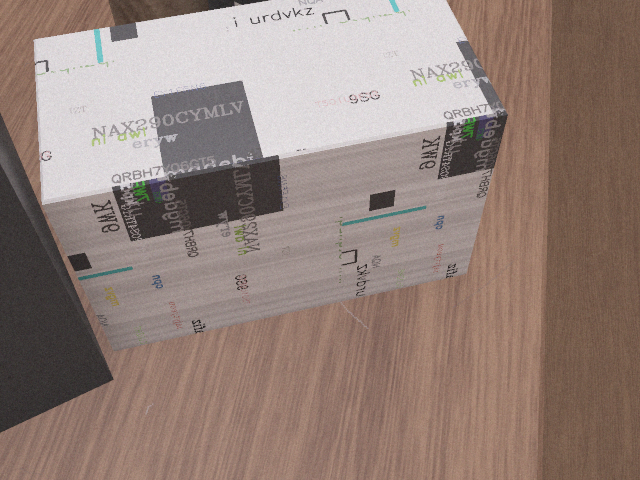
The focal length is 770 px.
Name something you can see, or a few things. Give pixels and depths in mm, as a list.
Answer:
- box (263, 159): 201 mm

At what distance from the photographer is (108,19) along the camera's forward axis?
36.0cm

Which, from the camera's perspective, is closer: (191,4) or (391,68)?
(391,68)

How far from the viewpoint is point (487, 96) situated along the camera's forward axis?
0.700 feet

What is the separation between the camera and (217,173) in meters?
0.201

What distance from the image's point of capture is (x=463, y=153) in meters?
0.219

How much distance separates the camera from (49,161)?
0.661 feet

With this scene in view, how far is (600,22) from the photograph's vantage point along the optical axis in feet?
5.077

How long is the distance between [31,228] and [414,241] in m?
0.119

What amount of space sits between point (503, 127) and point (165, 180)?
9.3 centimetres

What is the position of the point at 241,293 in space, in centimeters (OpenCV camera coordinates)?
(-2.5, 1.7, 24.9)

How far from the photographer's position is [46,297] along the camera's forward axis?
20.7 centimetres

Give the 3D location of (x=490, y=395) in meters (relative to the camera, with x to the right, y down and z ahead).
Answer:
(0.055, 0.050, 0.249)

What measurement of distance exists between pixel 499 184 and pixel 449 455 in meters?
0.111

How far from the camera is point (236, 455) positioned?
239 millimetres

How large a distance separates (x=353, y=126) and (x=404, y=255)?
0.205 feet

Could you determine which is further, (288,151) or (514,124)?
(514,124)
